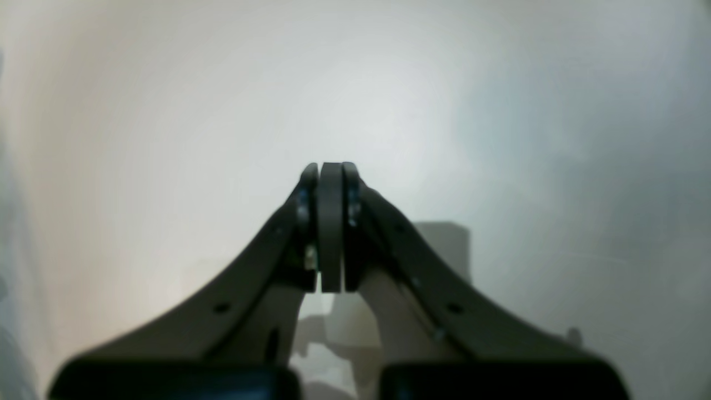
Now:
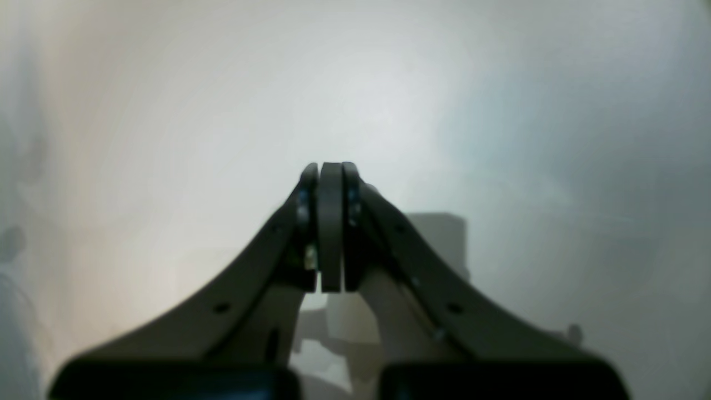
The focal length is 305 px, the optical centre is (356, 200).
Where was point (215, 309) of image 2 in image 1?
on the gripper
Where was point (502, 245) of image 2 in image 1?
[504, 253]
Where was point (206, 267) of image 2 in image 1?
hidden
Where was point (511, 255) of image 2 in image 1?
[514, 263]
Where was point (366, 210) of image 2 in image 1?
on the gripper
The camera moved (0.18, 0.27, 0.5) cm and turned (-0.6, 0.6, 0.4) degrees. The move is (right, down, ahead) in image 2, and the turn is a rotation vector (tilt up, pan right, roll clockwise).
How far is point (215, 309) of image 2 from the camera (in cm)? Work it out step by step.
Match in image 1: it moves with the camera, so can't triangulate
Depth ≈ 5.7 cm
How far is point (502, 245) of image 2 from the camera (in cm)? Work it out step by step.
Match in image 1: (504, 253)
Lens distortion: small
Without the rotation = (504, 253) rotated by (0.6, -0.6, -0.4) degrees = (500, 248)
Disparity in y = 248 - 245 = 3 px, too small to triangulate
Depth ≈ 15.0 cm
